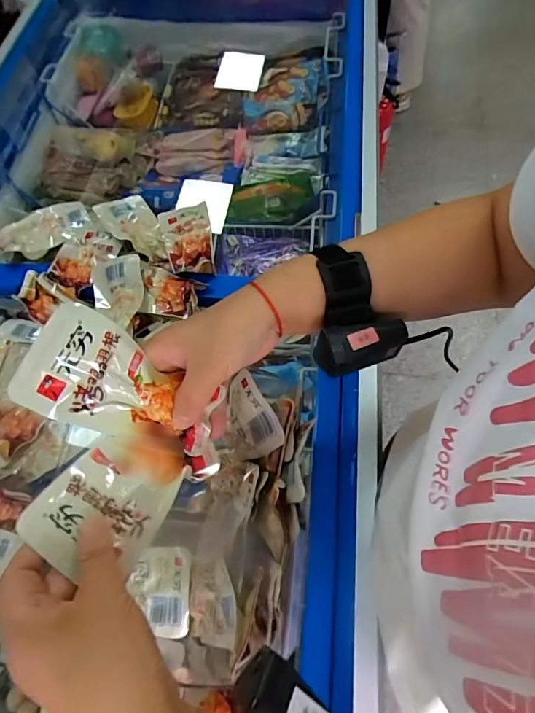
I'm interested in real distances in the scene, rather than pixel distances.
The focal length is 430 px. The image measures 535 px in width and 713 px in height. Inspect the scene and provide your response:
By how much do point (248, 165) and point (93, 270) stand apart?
49.1 centimetres

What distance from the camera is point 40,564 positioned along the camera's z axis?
26.1 centimetres

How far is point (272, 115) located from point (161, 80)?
0.347m

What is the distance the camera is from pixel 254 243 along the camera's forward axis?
0.829 metres

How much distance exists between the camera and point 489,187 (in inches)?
67.83

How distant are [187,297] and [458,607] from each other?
17.88 inches

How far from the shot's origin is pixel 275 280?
317 mm

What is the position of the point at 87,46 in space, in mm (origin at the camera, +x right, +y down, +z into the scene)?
(-416, -717, 979)

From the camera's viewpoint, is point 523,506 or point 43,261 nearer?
point 523,506

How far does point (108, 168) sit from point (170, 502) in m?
0.787

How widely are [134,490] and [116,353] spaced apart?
0.098 m

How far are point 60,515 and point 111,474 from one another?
0.040 meters

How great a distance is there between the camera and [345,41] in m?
0.942

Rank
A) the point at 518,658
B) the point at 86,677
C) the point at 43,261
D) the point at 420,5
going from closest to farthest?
the point at 518,658
the point at 86,677
the point at 43,261
the point at 420,5

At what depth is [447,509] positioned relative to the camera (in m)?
0.233

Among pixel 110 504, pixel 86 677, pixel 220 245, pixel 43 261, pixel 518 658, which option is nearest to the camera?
pixel 518 658

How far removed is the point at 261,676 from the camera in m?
0.221

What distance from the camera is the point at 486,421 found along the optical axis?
208 millimetres

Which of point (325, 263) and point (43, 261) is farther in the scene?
point (43, 261)

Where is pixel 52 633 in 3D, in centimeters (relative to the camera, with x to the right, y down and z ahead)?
(-11.1, 14.3, 22.2)

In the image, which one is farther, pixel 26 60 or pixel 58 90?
pixel 26 60

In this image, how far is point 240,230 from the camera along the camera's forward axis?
32.74 inches

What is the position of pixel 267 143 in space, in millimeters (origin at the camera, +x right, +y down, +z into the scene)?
(-1, -467, 929)
